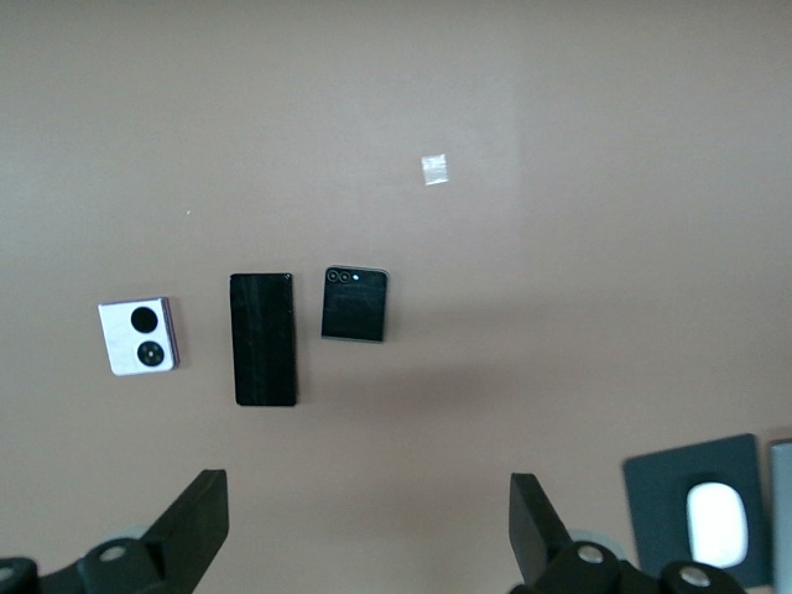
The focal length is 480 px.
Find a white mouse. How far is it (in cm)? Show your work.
Location: (715, 510)
Edges: (688, 527), (747, 522)
Size in pixels = sqrt((747 - 688)**2 + (527 - 522)**2) = 59 px
Physical size ~ 6.9 cm
Distance = focal length * physical size / size in pixels = 480 * 6.9 / 59 = 56.1 cm
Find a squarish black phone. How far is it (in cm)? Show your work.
Location: (353, 312)
Edges: (352, 340), (357, 267)
Size in pixels = sqrt((357 - 352)**2 + (340 - 267)**2) = 73 px
Physical size ~ 8.4 cm
Distance = focal length * physical size / size in pixels = 480 * 8.4 / 73 = 55.2 cm
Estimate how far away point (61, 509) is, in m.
0.603
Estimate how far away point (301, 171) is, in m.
0.525
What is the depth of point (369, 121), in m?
0.514
